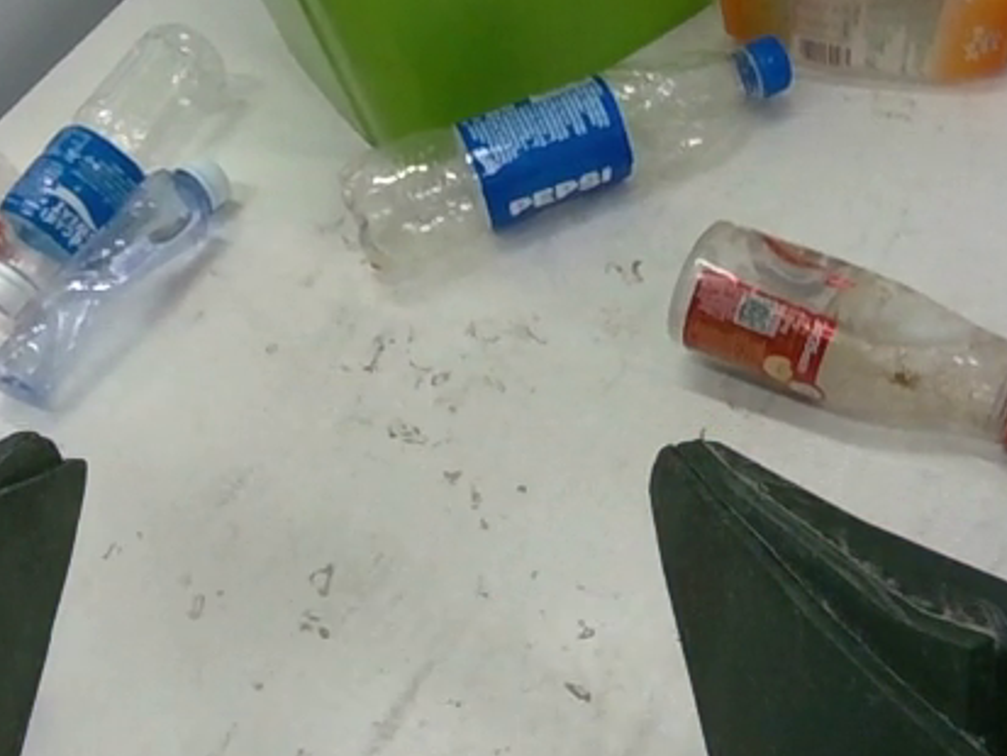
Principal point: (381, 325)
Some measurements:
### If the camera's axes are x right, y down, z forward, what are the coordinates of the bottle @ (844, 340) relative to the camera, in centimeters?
(17.4, 0.6, 39.7)

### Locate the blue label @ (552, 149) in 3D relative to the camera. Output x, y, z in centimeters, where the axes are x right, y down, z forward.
(8.3, -8.5, 51.8)

